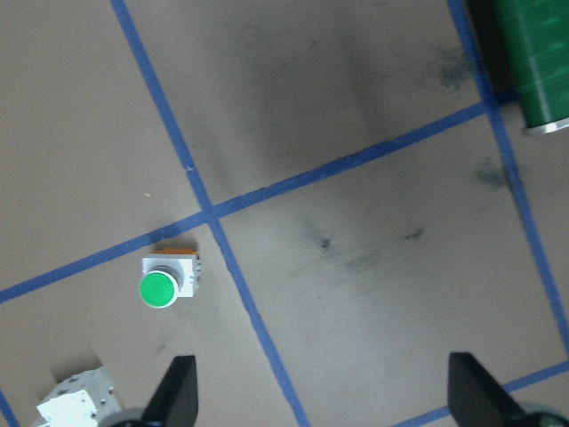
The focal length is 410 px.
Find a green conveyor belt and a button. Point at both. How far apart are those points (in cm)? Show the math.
Green conveyor belt: at (539, 59), depth ≈ 25.7 cm
Button: at (164, 282), depth ≈ 30.7 cm
Difference in the image plane ≈ 29.1 cm
Depth difference = 30.7 - 25.7 = 5.0 cm
Total distance = √(difference in the image plane² + depth difference²) = √(29.1² + 5.0²) = 29.5 cm
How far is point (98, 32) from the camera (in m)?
0.320
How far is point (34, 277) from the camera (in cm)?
34.8
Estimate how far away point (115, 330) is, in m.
0.354
